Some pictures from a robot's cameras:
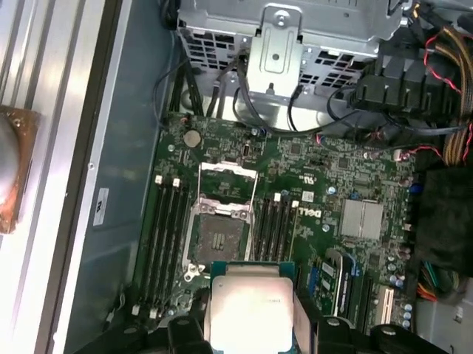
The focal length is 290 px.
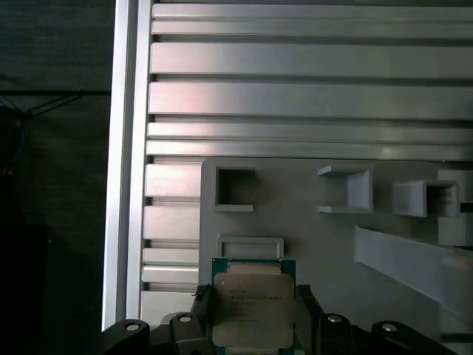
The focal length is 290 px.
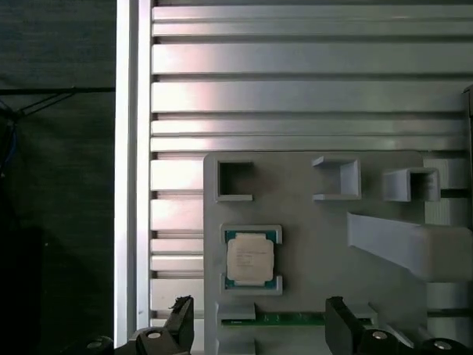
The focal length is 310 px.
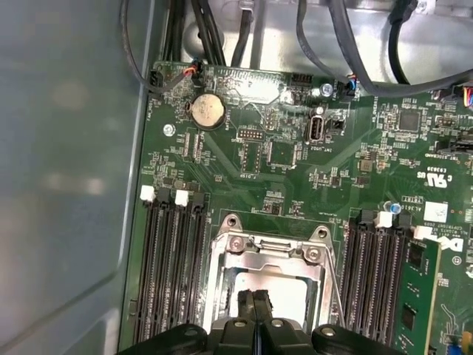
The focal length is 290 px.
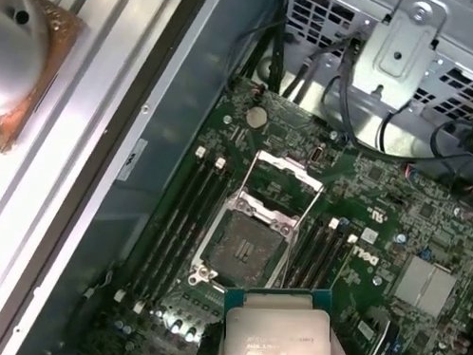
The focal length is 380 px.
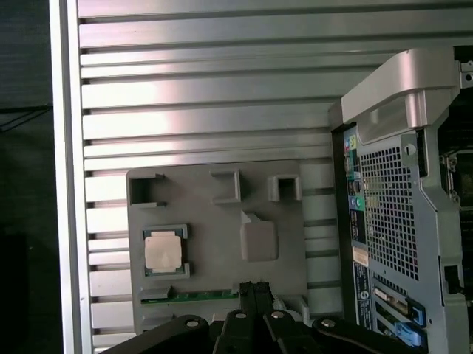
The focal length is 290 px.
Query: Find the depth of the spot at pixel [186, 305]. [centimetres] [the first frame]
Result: 33.6 cm.
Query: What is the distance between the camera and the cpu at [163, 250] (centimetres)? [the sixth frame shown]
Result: 34.8 cm.
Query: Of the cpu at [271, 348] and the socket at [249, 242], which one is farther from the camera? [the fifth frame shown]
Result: The socket.
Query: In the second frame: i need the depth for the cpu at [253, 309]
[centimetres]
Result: 15.1 cm.
